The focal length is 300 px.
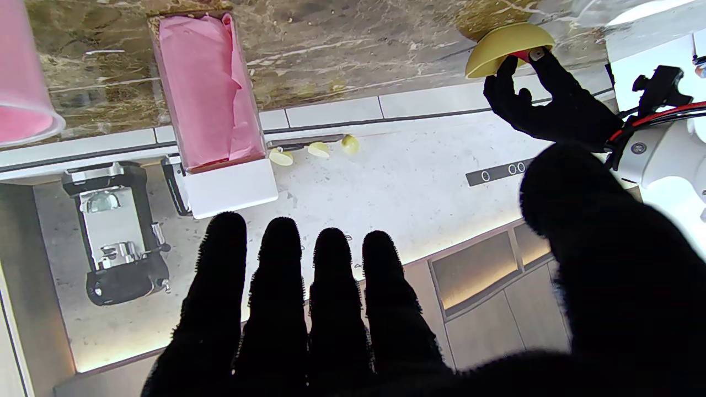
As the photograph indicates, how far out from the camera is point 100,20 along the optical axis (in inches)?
7.38

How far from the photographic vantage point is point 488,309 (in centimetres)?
73.3

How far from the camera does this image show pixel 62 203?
48.1cm

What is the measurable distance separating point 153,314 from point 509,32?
2.150 feet

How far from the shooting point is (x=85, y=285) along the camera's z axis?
18.71 inches

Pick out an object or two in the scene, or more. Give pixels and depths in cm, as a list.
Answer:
- pink-lined box [213, 105]: 20.5 cm

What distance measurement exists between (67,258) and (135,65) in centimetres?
40.0

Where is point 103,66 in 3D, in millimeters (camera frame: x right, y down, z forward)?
(-195, -107, 243)

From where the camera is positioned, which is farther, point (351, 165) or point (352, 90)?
point (351, 165)

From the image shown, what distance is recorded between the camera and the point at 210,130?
204 mm

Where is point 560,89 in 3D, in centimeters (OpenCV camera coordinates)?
(25.5, -12.7, 35.0)

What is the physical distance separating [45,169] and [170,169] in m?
0.179

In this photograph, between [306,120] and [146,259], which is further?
[306,120]

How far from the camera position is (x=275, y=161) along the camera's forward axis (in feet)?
1.959

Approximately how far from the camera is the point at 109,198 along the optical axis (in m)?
0.496

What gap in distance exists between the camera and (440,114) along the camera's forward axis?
2.527 ft

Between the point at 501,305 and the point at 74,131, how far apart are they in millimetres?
898
